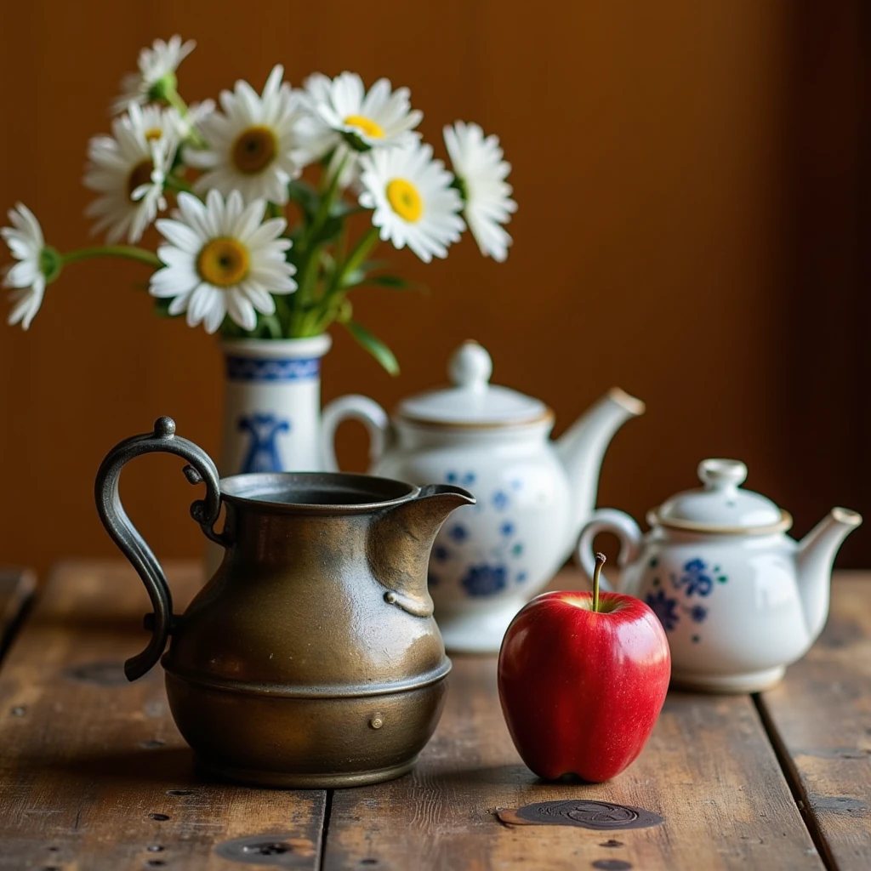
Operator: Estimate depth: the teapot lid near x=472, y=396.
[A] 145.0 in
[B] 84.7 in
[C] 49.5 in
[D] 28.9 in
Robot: C
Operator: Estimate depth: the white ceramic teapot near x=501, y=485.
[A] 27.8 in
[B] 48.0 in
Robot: B
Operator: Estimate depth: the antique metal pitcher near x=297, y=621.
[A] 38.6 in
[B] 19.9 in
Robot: A
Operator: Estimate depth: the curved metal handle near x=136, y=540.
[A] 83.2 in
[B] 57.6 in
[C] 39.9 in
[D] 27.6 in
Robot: C
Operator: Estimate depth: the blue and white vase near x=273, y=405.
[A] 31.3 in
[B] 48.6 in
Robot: B
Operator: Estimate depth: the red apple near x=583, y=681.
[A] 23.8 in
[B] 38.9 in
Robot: B
